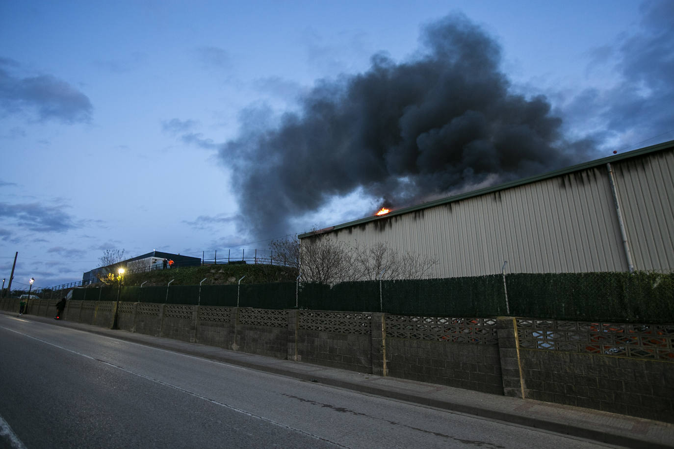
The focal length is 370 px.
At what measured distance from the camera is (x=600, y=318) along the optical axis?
23.1ft

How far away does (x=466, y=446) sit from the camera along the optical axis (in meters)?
5.05

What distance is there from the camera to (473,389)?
819 cm

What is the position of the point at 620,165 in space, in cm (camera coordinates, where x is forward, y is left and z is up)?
(1281, -979, 202)

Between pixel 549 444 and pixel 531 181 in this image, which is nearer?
pixel 549 444

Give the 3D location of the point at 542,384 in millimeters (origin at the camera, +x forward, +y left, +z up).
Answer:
(7266, -4031, -3137)

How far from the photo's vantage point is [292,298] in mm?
13164

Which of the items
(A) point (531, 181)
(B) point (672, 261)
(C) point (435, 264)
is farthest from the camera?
(C) point (435, 264)

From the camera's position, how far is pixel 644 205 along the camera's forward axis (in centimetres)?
1207

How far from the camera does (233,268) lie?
46062 mm

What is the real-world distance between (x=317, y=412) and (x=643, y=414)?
5437 millimetres

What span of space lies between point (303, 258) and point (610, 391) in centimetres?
1666

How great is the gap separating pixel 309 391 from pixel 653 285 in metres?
6.98

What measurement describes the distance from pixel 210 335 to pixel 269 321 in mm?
4039

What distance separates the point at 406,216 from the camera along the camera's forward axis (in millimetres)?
18969

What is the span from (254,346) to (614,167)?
1440 cm

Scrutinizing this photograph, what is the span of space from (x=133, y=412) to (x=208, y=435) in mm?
1714

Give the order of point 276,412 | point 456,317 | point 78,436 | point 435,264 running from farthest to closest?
1. point 435,264
2. point 456,317
3. point 276,412
4. point 78,436

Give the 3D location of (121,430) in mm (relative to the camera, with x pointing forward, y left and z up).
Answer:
(4891, 2843, -2720)

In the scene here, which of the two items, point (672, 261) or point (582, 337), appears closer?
point (582, 337)

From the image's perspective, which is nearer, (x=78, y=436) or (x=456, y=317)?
(x=78, y=436)

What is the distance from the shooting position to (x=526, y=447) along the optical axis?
200 inches

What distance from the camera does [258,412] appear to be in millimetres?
6062
